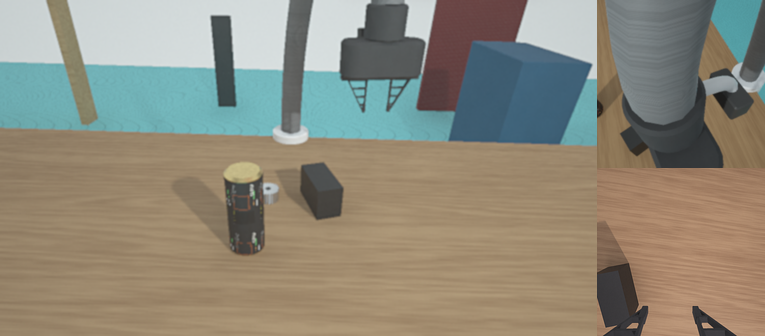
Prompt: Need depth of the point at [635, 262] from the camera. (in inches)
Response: about 10.3 inches

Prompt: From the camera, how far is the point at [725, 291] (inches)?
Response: about 11.4 inches

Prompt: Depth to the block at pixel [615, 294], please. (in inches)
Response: about 8.1 inches

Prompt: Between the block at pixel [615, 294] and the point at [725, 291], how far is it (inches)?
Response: about 8.9 inches

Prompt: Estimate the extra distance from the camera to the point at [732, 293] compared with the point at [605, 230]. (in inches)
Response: about 1.8 inches

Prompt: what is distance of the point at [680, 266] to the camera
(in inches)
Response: about 10.7 inches

